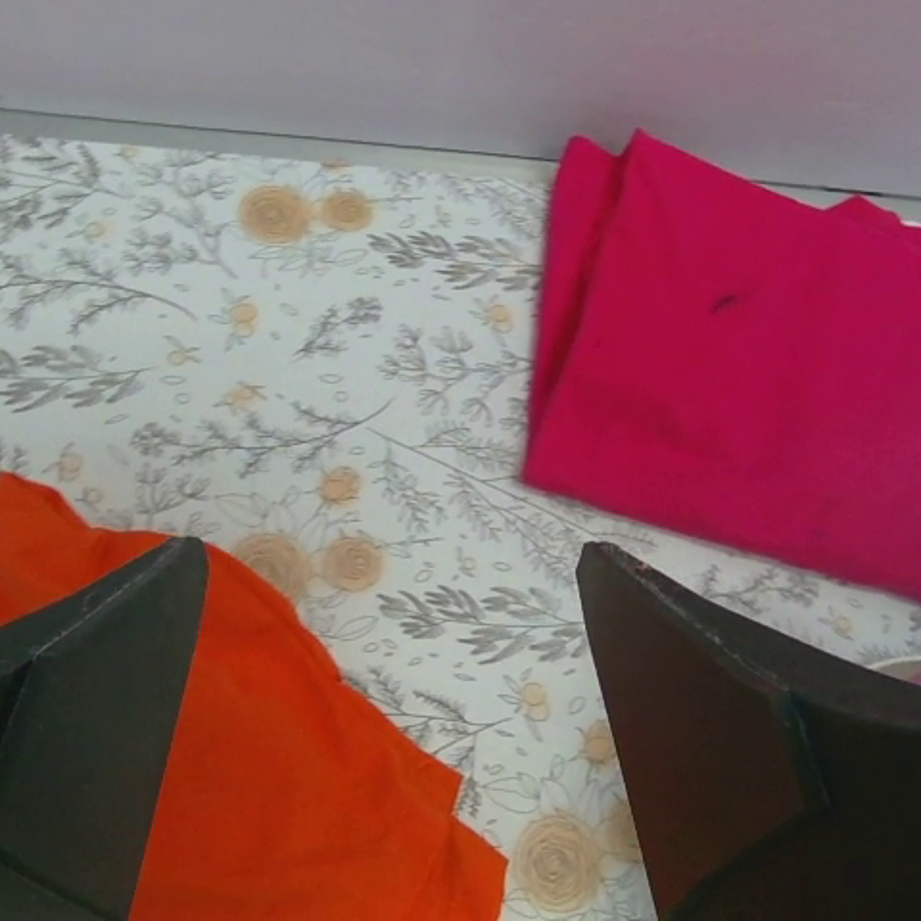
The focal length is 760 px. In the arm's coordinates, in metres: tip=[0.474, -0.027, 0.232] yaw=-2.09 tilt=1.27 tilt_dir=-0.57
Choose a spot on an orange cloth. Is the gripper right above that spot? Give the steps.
Orange cloth: at (300, 810)
Spot straight below the gripper: (329, 672)
Gap right in the image: about -0.011 m
Gap up in the image: about -0.052 m
Image right, in the arm's axes = (cos(yaw), sin(yaw)) = (cos(-2.09), sin(-2.09)) = (-0.496, -0.868)
Image up, in the arm's axes = (-sin(yaw), cos(yaw)) = (0.868, -0.496)
Move = gap right * image right + gap up * image up = -0.011 * (-0.496, -0.868) + (-0.052) * (0.868, -0.496) = (-0.040, 0.035) m
Target = tip + move = (0.474, -0.027) + (-0.040, 0.035) = (0.434, 0.008) m
Distance to move = sqrt((-0.040)^2 + 0.035^2) = 0.053 m
Lined up (within 0.02 m)? 0.053 >= 0.02, so no
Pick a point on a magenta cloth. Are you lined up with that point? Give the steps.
Magenta cloth: at (755, 375)
Spot straight below the gripper: (329, 672)
Gap right in the image: about 0.220 m
Gap up in the image: about 0.159 m
Image right, in the arm's axes = (cos(yaw), sin(yaw)) = (cos(-2.09), sin(-2.09)) = (-0.496, -0.868)
Image up, in the arm's axes = (-sin(yaw), cos(yaw)) = (0.868, -0.496)
Move = gap right * image right + gap up * image up = 0.220 * (-0.496, -0.868) + 0.159 * (0.868, -0.496) = (0.029, -0.270) m
Target = tip + move = (0.474, -0.027) + (0.029, -0.270) = (0.503, -0.297) m
Distance to move = sqrt(0.029^2 + (-0.270)^2) = 0.272 m
Lined up (within 0.02 m)? 0.272 >= 0.02, so no
